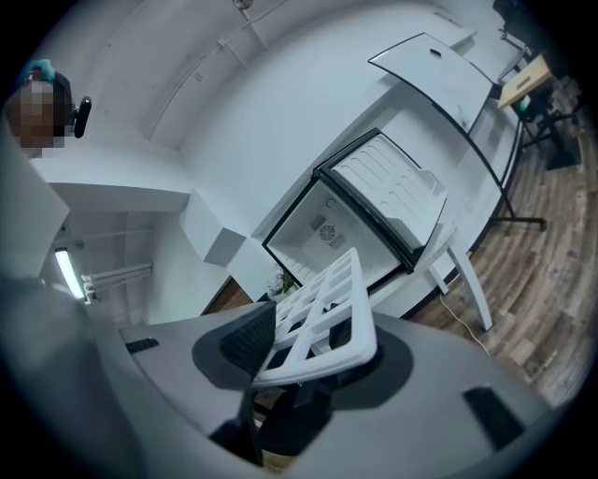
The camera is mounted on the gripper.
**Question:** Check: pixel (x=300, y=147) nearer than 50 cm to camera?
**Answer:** No.

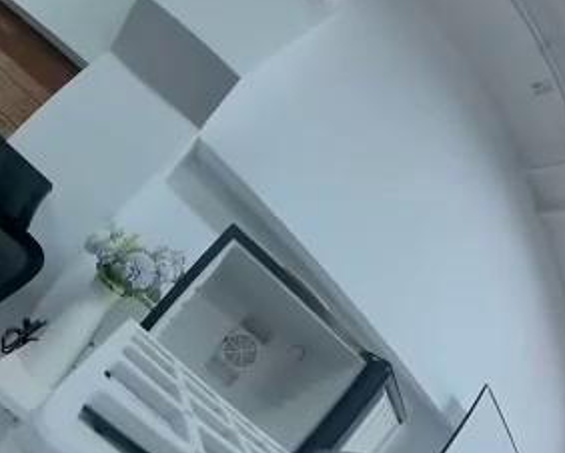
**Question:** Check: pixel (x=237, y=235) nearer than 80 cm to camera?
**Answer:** Yes.

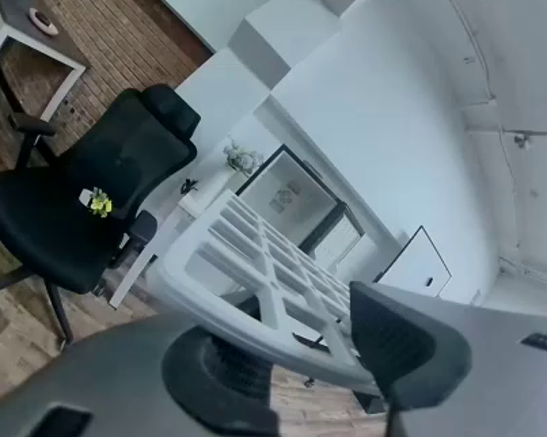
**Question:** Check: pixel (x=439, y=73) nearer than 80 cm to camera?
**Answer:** No.

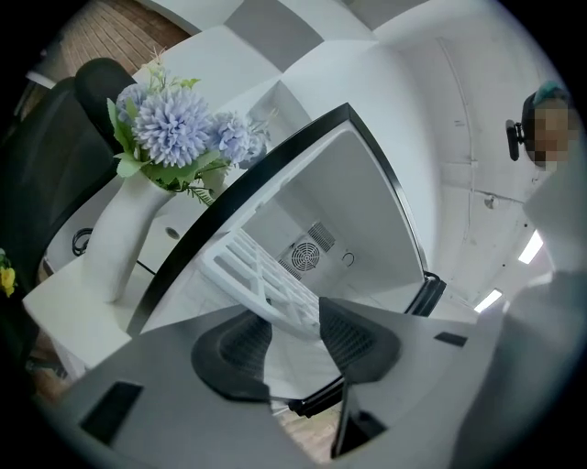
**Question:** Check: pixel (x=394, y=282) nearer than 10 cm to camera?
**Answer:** No.

